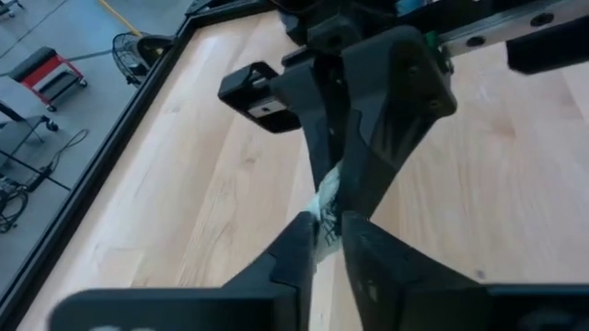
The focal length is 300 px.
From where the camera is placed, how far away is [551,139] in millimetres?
230

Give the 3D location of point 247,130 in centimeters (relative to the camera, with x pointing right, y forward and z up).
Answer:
(-5.8, 34.5, 4.4)

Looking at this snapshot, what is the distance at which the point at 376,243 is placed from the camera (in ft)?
0.255

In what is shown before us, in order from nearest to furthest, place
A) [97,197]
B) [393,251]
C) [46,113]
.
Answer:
[393,251]
[97,197]
[46,113]

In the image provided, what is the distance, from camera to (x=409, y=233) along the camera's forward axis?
0.729ft

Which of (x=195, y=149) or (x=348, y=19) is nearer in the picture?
(x=348, y=19)

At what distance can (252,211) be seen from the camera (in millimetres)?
278

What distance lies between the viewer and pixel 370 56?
0.116 m

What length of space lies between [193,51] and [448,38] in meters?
0.472

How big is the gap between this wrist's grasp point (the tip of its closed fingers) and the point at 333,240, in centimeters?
1.5

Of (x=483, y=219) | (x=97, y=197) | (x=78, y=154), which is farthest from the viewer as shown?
(x=78, y=154)

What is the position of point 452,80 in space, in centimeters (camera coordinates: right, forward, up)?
(15.5, 29.5, 8.8)

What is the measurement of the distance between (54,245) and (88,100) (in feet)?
8.975

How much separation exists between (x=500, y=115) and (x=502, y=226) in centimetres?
10.6

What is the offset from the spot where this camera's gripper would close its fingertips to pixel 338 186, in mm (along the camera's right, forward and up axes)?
(7, 14, 12)

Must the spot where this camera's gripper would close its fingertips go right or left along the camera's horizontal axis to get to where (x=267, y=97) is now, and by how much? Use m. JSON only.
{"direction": "left", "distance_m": 0.029}

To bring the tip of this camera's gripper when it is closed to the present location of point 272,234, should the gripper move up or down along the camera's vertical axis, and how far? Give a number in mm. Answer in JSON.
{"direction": "down", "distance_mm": 38}

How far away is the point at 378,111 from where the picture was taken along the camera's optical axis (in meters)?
0.119

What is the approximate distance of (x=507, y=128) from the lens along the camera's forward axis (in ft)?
0.810

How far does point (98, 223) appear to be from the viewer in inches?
13.05

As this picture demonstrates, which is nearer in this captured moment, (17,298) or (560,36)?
(560,36)

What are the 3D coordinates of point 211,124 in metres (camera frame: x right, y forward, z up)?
(-0.107, 0.373, 0.055)

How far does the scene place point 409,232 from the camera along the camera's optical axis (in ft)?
0.731

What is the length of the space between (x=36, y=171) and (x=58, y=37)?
102.18 inches

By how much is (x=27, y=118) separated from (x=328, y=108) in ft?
10.254

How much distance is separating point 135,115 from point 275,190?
27.2cm

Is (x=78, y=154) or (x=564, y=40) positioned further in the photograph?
(x=78, y=154)
